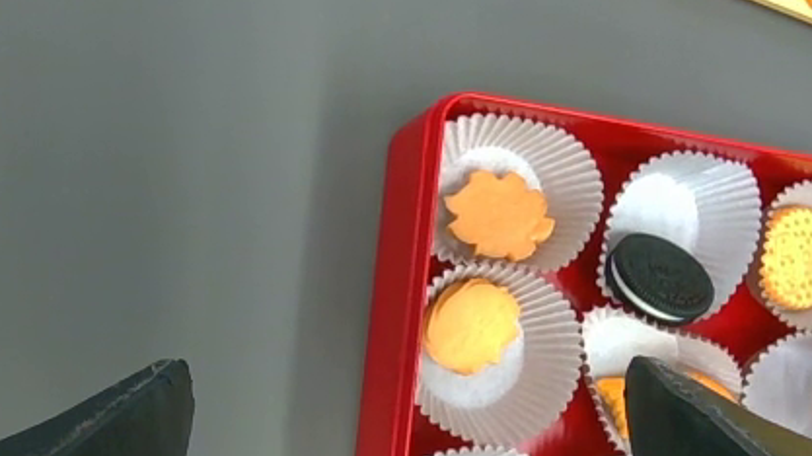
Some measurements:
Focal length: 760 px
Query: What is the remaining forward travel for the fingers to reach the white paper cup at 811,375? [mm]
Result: 109
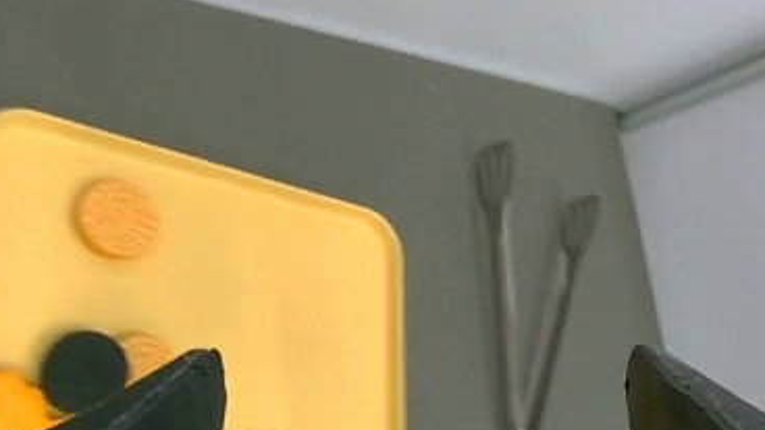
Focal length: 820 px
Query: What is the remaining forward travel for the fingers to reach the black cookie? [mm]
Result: 154
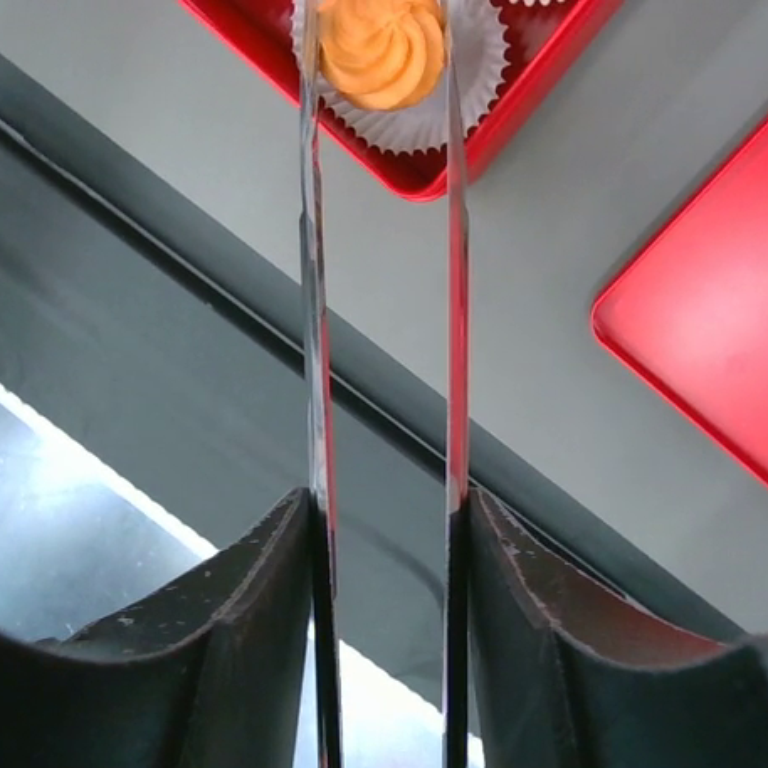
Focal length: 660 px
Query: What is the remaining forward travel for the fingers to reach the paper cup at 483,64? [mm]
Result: 140
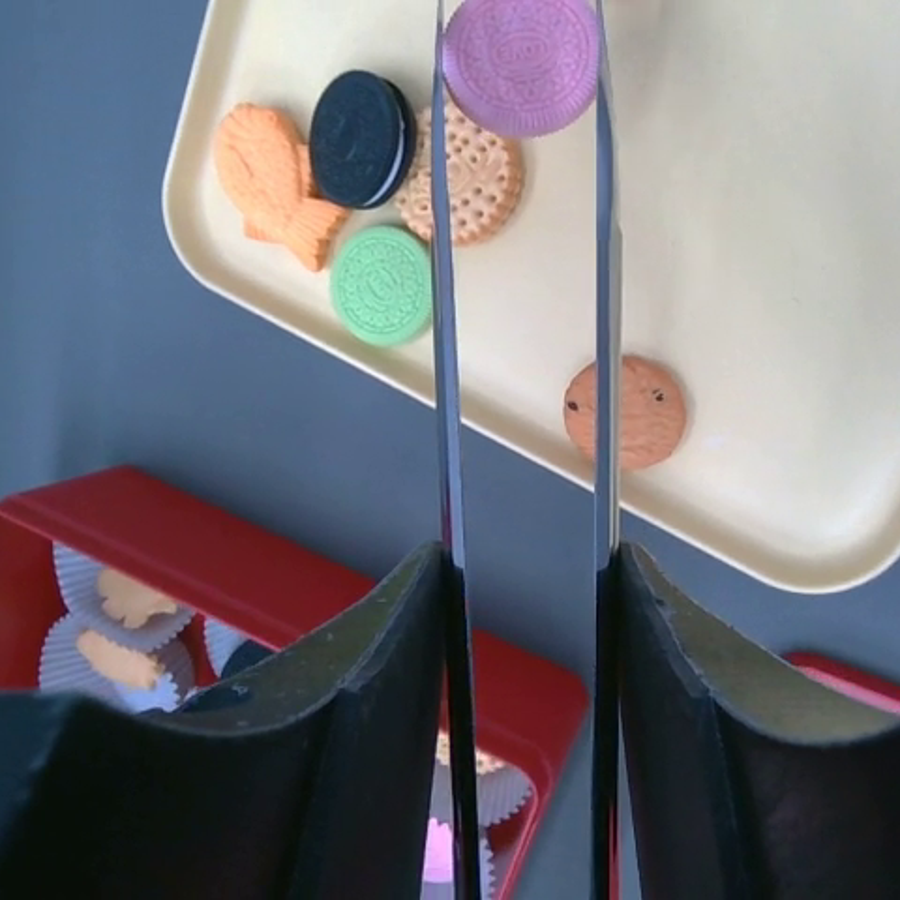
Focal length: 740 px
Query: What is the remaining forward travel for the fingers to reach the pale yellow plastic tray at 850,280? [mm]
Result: 117
